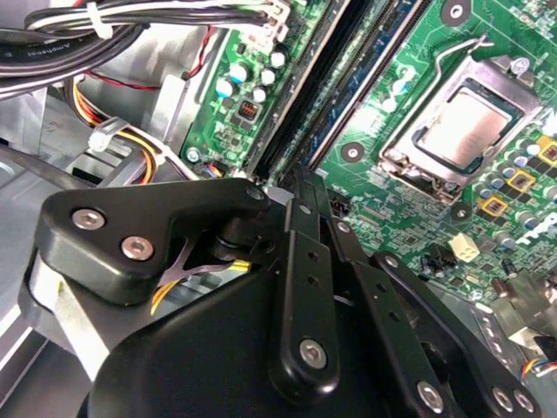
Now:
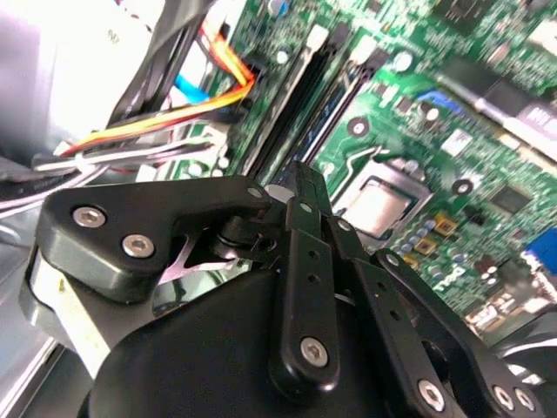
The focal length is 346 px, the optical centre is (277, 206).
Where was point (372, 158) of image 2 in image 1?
[469, 55]
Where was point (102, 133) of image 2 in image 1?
out of view
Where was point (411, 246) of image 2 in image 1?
[503, 180]
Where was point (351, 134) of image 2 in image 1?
[444, 21]
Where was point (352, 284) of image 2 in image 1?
on the gripper
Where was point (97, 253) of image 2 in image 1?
on the gripper
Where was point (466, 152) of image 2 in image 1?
out of view
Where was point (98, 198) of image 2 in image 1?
on the gripper
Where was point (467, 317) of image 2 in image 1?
[555, 278]
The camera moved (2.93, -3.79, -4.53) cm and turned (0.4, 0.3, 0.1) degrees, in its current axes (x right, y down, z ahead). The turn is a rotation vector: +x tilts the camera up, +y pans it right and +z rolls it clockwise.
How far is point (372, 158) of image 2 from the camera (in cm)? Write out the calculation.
Match in image 1: (469, 55)
Lens distortion: small
Without the rotation = (469, 55) rotated by (-0.4, -0.3, -0.1) degrees = (466, 58)
Parallax in y = 58 - 158 = -100 px
Pixels from centre = 58 - 206 = -148 px
Depth = (focal length * move down - pixels from centre * move ahead) / parallax = (346 * (-3.79) - (-148) * (-4.53)) / (-100) = (-1311.34 - 670.44) / (-100) = -1981.78 / (-100) = 19.8 cm
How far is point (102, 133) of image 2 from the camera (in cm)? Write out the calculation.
Match in image 1: out of view, so can't triangulate
Estimated depth ~ 14.4 cm
